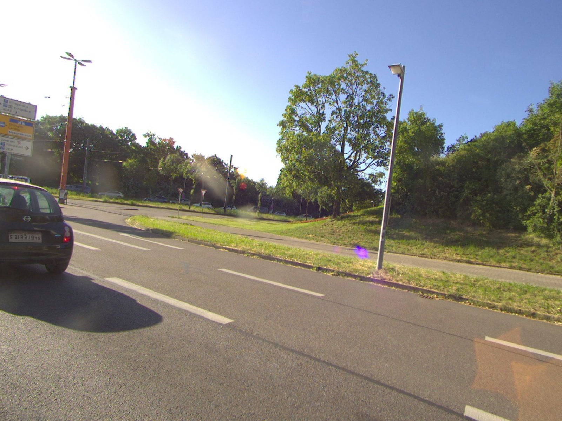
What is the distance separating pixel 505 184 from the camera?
18157mm

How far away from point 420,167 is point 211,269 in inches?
648

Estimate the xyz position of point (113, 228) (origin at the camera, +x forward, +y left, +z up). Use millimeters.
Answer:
(16150, 7724, -801)

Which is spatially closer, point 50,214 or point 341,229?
point 50,214

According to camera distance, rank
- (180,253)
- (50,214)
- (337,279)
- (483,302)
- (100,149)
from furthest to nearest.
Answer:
(100,149) > (180,253) > (337,279) > (483,302) > (50,214)

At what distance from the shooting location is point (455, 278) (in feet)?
33.6

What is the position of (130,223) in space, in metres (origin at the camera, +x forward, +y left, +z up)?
(19.45, 8.36, -0.71)

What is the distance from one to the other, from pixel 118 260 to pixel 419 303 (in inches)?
280

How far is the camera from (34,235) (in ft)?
18.5

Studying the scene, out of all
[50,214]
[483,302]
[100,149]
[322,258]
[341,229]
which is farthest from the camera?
[100,149]

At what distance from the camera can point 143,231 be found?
16581 mm

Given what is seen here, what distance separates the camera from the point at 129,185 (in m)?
72.6

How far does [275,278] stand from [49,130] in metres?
73.0

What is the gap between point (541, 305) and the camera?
7988 mm

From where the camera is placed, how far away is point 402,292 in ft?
29.3

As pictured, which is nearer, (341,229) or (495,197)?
(495,197)

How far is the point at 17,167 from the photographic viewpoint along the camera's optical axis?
63.4 m

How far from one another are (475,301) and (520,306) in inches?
36.8

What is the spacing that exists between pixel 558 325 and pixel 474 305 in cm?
162

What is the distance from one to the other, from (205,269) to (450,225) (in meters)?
15.5

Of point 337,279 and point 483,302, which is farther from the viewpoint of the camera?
point 337,279

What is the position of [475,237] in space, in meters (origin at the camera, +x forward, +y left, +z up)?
(17.40, -9.92, -1.33)

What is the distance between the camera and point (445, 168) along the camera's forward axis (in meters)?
21.5
